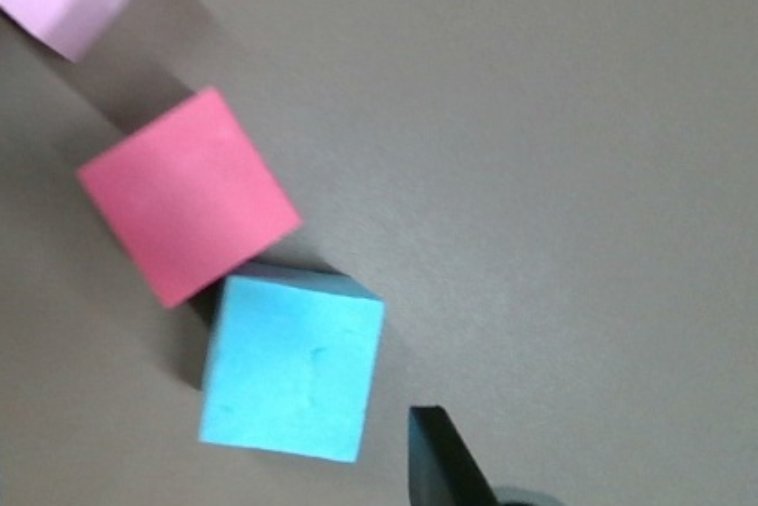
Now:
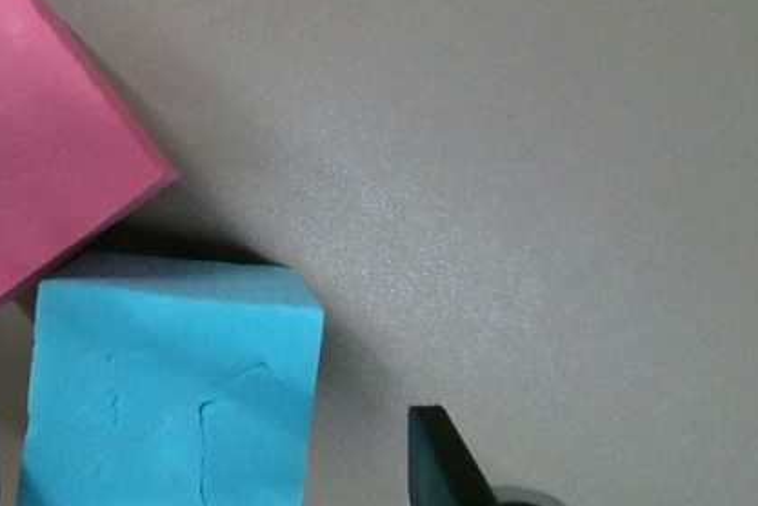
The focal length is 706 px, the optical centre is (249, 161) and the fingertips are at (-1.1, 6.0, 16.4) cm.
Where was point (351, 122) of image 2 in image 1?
[395, 187]
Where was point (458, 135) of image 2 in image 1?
[462, 199]
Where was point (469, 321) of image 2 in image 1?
[461, 318]
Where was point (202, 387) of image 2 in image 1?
[314, 340]
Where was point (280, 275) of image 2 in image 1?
[350, 281]
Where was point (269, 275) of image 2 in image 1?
[344, 281]
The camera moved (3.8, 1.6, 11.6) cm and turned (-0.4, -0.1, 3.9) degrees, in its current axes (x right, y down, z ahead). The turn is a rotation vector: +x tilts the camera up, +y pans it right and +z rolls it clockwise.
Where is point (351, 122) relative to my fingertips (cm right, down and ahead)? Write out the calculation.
Match in image 1: (395, 187)
Lens distortion: small
With the camera's turn undone = (395, 187) rotated by (0.4, 0.1, -3.9) degrees = (398, 172)
Disparity in y = 172 - 122 = 50 px
Pixels from centre = 172 - 161 = 11 px
Depth = (focal length * move down - pixels from centre * move ahead) / disparity = (706 * 1.6 - 11 * 11.6) / 50 = (1129.6 - 127.6) / 50 = 1002 / 50 = 20.0 cm
Right of the camera = (x - centre x) * depth / focal length = (351 - 249) * 20.0 / 706 = 2.9 cm
Down from the camera = (y - centre y) * depth / focal length = (122 - 161) * 20.0 / 706 = -1.1 cm
Offset = (right, down, depth) - fingertips = (2.9, -1.1, 20.0) - (-1.1, 6.0, 16.4) = (4.0, -7.1, 3.6) cm
Is that point where the fingertips would close? no
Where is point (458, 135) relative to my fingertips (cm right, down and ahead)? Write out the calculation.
Match in image 1: (462, 199)
Lens distortion: small
With the camera's turn undone = (462, 199) rotated by (0.4, 0.1, -3.9) degrees = (465, 179)
Disparity in y = 179 - 135 = 44 px
Pixels from centre = 179 - 161 = 18 px
Depth = (focal length * move down - pixels from centre * move ahead) / disparity = (706 * 1.6 - 18 * 11.6) / 44 = (1129.6 - 208.8) / 44 = 920.8 / 44 = 20.9 cm
Right of the camera = (x - centre x) * depth / focal length = (458 - 249) * 20.9 / 706 = 6.2 cm
Down from the camera = (y - centre y) * depth / focal length = (135 - 161) * 20.9 / 706 = -0.8 cm
Offset = (right, down, depth) - fingertips = (6.2, -0.8, 20.9) - (-1.1, 6.0, 16.4) = (7.3, -6.8, 4.5) cm
Is that point where the fingertips would close? no
